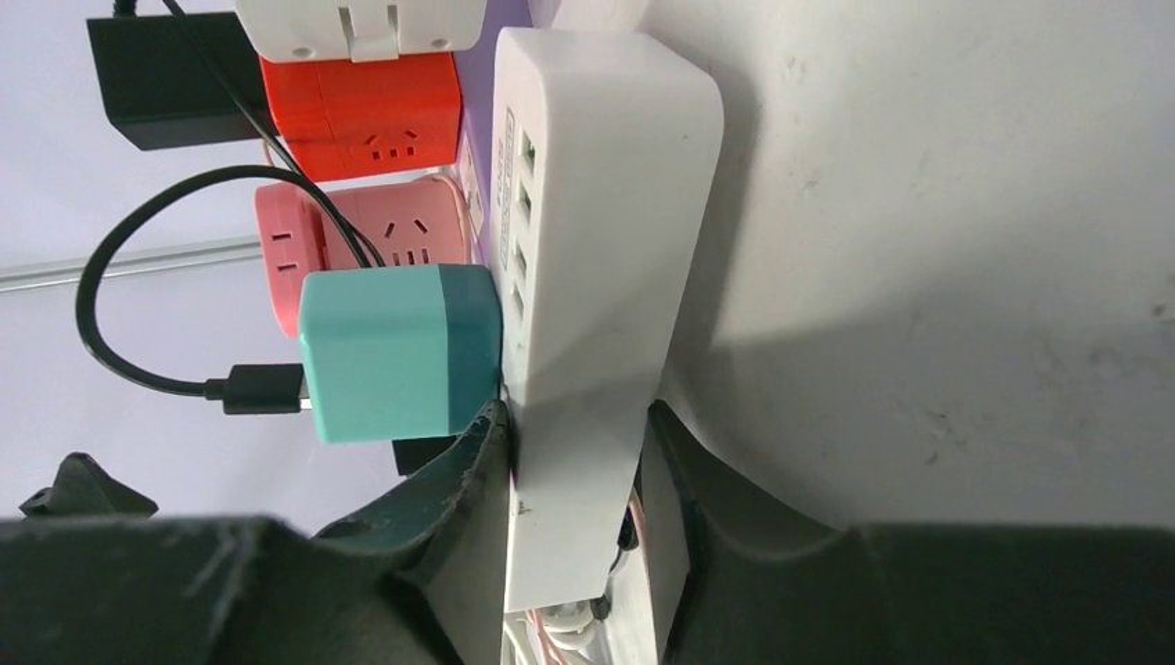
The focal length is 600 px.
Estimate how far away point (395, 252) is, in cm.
27.1
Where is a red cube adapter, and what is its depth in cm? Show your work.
Pixel: (365, 114)
Endpoints: (274, 120), (459, 114)
Size in pixels = √((459 − 274)² + (120 − 114)²) = 185 px
Real size ≈ 5.9 cm
Depth = focal length × real size / size in pixels = 600 × 5.9 / 185 = 19.1 cm
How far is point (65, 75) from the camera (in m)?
0.51
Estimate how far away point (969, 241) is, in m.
0.07
